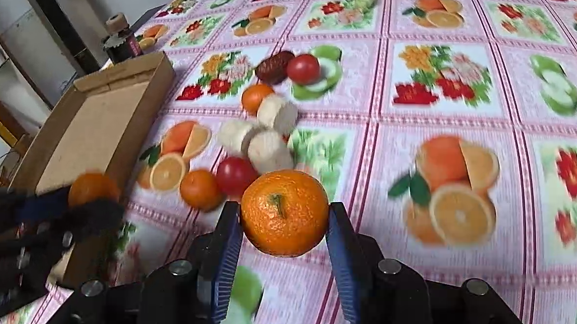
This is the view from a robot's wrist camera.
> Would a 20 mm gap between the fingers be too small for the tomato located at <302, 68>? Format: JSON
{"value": true}
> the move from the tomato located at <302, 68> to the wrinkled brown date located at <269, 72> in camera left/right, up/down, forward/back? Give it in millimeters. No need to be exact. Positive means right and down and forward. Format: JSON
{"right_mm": -31, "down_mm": 1, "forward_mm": 18}
